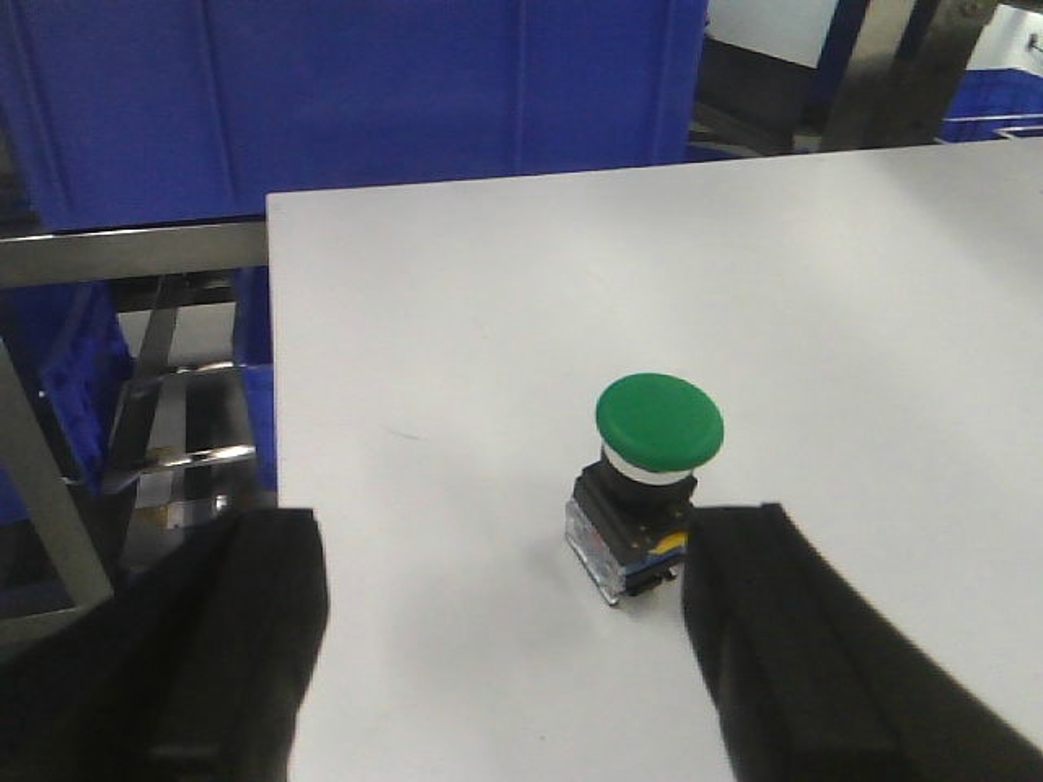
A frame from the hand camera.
The physical width of the green-capped button at (657, 419) comes out to 3.7 cm.
Of the green-capped button at (657, 419) and the large blue crate at (154, 109), the one in front from the camera's view is the green-capped button.
